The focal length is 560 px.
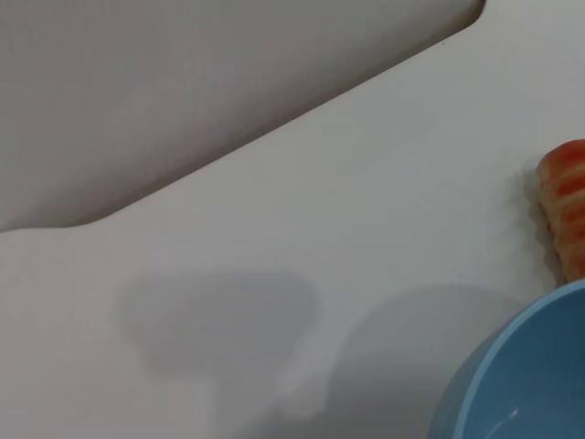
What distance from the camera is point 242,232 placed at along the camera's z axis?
0.317 m

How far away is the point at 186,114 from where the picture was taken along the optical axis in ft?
1.102

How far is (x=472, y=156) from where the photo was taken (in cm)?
35.0

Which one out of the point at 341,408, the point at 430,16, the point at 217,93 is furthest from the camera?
the point at 430,16

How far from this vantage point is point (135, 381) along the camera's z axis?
0.274 meters

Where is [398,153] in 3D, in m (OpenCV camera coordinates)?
(0.070, -0.043, 0.349)

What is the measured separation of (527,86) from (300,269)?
209 mm

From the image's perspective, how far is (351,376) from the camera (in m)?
0.279

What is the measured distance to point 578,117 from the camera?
0.369 metres

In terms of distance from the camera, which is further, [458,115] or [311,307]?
[458,115]

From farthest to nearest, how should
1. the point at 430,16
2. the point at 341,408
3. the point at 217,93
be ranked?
the point at 430,16 > the point at 217,93 > the point at 341,408

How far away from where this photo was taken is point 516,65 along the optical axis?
15.39 inches

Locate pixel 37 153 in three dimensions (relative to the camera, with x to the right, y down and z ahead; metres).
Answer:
(-0.130, -0.036, 0.293)

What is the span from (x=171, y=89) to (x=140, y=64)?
0.029 metres

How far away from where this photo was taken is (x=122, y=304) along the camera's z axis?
0.293 metres

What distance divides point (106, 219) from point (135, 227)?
0.018 metres

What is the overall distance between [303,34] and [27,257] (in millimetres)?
205

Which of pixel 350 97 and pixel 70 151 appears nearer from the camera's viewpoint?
pixel 70 151

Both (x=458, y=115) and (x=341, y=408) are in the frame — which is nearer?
(x=341, y=408)

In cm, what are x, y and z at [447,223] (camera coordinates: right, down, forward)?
(9.4, 0.1, 32.5)

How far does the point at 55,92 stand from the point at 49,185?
65 mm

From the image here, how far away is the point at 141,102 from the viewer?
30.7 cm

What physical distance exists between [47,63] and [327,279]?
174mm
